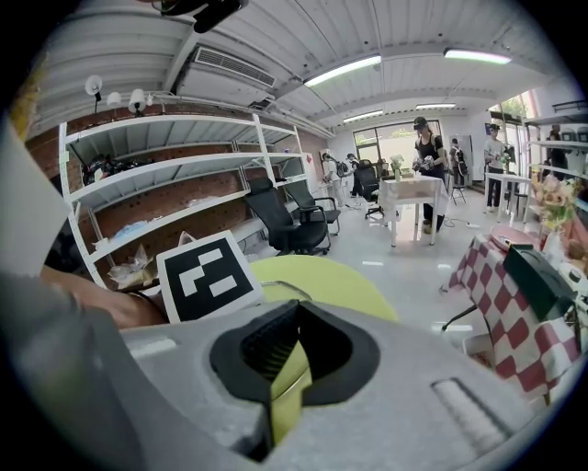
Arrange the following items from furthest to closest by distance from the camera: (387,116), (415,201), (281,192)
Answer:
(387,116), (281,192), (415,201)

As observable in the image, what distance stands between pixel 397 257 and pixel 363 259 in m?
0.398

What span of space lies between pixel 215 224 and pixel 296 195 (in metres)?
1.222

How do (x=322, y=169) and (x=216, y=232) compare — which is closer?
(x=216, y=232)

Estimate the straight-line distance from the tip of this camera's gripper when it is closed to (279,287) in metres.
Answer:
0.287

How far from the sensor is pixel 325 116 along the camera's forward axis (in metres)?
3.428

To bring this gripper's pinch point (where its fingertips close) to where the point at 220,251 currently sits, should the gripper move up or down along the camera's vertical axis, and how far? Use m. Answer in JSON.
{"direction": "up", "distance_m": 0.036}

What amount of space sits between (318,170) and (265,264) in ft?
15.216

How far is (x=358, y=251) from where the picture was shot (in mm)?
1698

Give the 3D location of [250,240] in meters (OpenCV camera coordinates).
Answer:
(-0.782, 0.168, 2.246)

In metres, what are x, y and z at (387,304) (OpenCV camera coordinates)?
(0.186, 0.152, 0.239)

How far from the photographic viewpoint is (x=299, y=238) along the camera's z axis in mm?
1373

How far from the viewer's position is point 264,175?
248.8 centimetres

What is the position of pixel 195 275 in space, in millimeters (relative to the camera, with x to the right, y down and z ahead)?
(-72, 32, 82)

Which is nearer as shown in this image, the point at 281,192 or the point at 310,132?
the point at 281,192

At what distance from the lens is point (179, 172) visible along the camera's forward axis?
45.10 inches

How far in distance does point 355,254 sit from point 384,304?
1.532 meters

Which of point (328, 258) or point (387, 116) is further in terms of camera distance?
point (387, 116)

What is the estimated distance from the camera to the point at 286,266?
46.5 cm

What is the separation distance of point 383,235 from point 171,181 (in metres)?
2.886

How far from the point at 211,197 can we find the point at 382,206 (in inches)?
83.03

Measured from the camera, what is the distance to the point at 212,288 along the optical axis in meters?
0.081

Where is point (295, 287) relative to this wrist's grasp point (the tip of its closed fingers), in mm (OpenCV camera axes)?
(2, 95, 241)

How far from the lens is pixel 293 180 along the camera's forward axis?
7.406 feet

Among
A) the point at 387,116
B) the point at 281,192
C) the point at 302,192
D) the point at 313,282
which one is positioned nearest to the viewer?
the point at 313,282

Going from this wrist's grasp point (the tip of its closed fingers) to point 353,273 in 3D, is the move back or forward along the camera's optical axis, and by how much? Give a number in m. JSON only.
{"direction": "forward", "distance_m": 0.248}

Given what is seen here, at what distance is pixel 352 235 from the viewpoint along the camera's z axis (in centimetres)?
215.0
